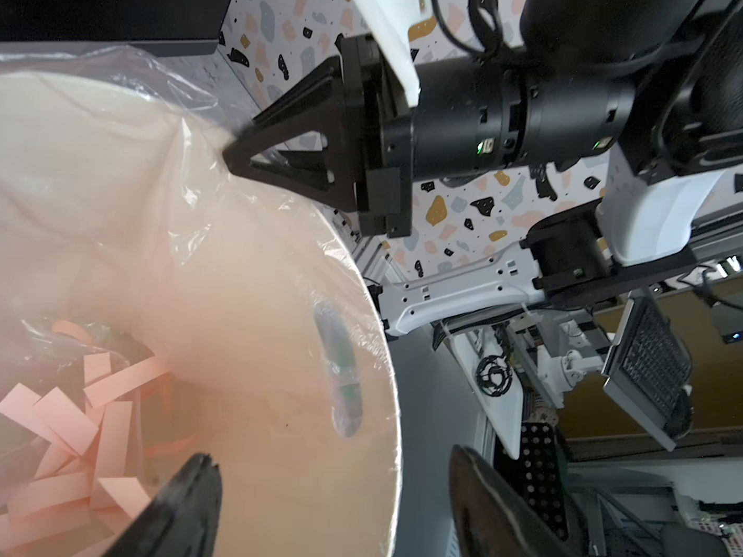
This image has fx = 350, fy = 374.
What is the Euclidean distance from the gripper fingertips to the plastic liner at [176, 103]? roughly 160 millimeters
